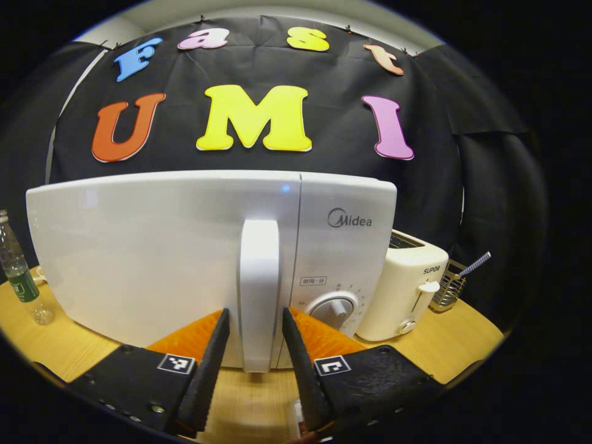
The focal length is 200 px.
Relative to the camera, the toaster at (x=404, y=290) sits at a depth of 19.3cm.
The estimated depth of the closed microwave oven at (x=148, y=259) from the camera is 11.1cm.
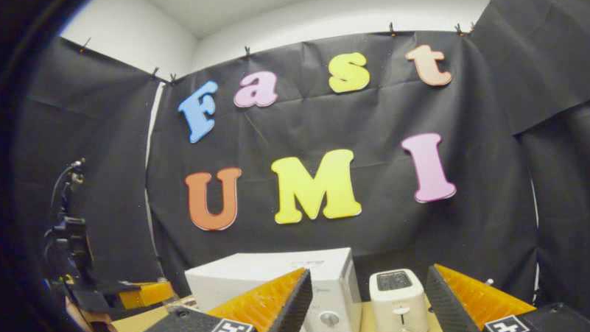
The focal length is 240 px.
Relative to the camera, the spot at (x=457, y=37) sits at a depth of 94.1cm.
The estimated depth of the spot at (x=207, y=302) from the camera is 50.7cm.
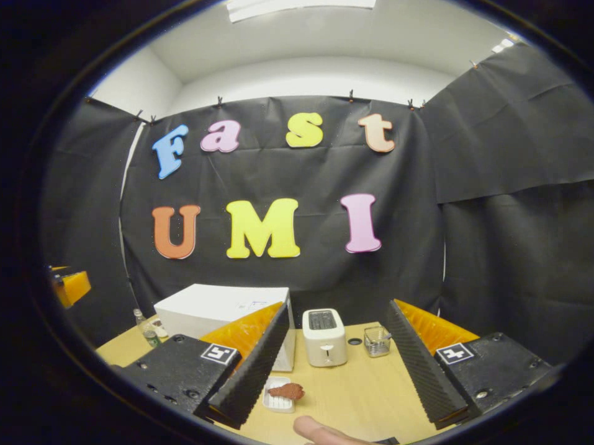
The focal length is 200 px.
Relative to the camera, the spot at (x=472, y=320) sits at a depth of 52.3cm.
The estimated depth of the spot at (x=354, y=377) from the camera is 39.6cm.
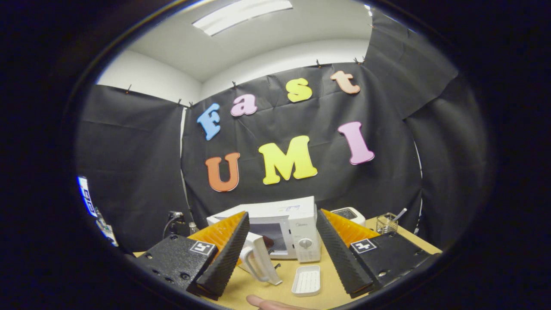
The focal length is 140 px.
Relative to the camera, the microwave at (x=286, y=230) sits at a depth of 40.8cm.
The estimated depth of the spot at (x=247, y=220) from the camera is 13.6cm.
